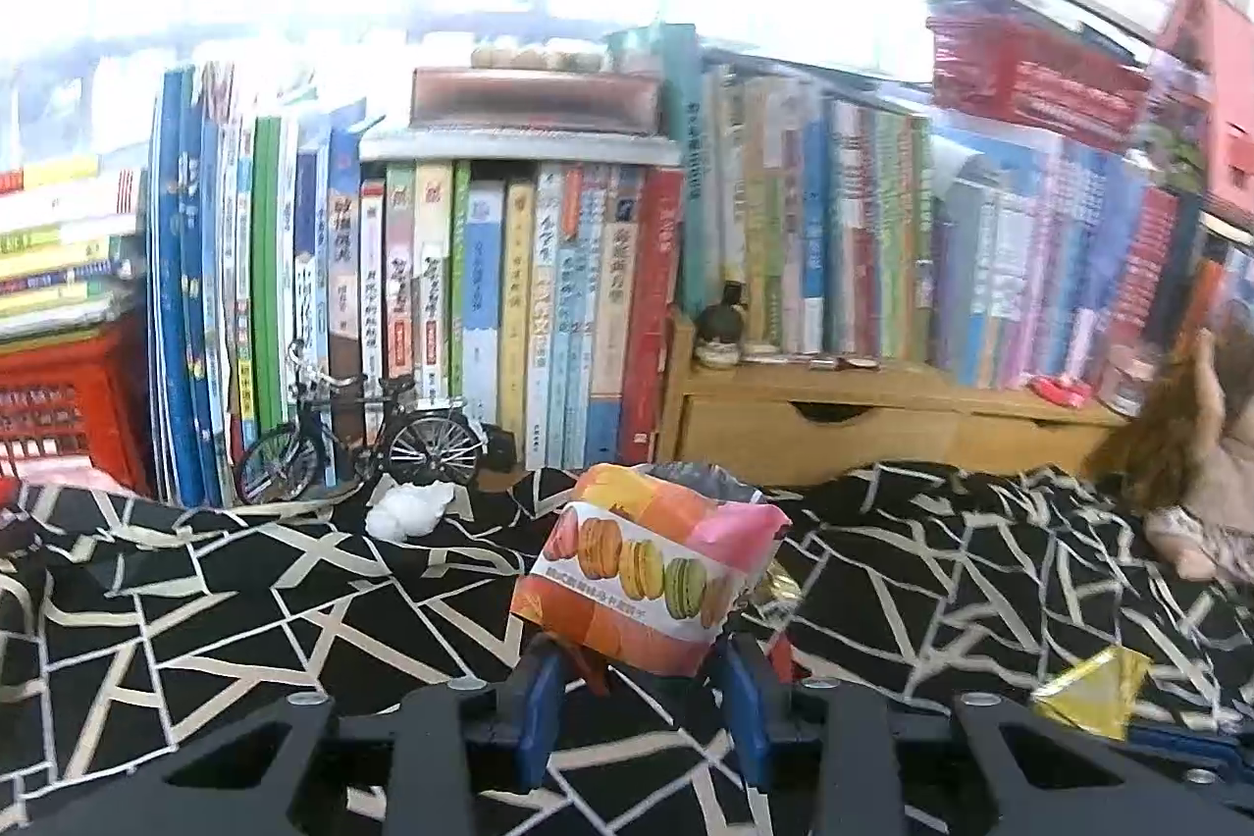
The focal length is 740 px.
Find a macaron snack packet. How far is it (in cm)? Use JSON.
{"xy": [645, 562], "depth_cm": 15.4}
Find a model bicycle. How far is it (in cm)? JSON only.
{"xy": [421, 447], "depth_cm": 48.2}
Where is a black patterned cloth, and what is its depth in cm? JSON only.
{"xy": [105, 629], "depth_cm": 33.0}
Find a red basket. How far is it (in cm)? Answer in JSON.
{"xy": [999, 67], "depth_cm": 49.7}
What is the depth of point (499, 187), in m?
0.46
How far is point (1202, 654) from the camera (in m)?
0.43
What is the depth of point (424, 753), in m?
0.08
